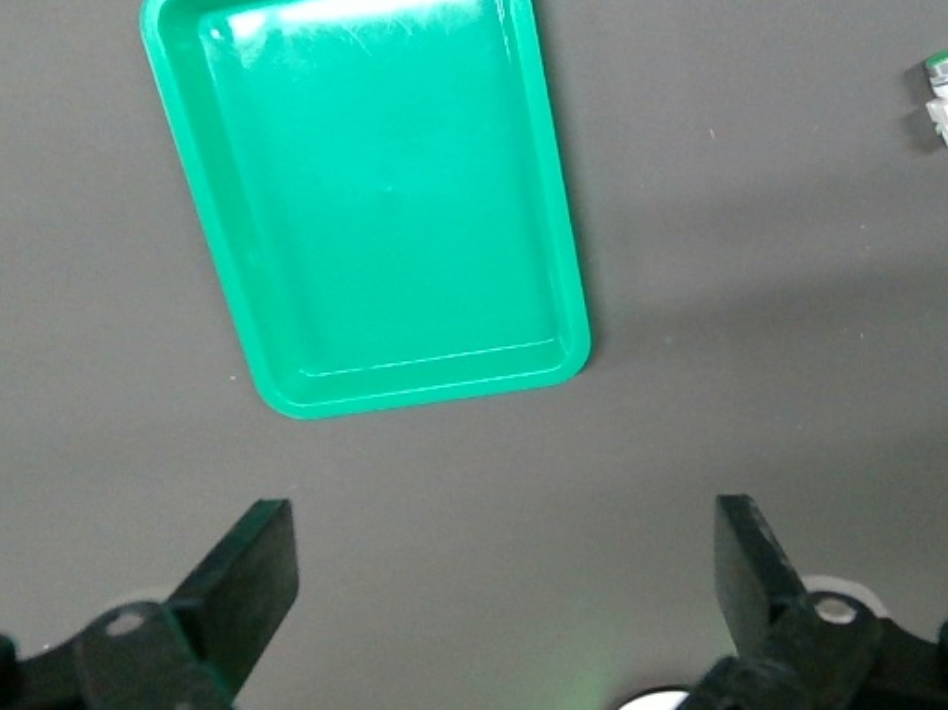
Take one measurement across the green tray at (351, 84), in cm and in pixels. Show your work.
True span ≈ 26.4 cm
Opposite edges: (199, 211), (555, 139)
Span in pixels = √((555 - 199)² + (211 - 139)²) = 363 px
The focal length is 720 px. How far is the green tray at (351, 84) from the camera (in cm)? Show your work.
Distance = focal length × true span / span in pixels = 720 × 26.4 / 363 = 52.4 cm
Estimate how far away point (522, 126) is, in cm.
51.8
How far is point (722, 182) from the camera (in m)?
0.522
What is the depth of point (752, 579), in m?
0.121
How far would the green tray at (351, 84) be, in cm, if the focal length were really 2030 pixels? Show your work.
Distance = focal length × true span / span in pixels = 2030 × 26.4 / 363 = 147.6 cm
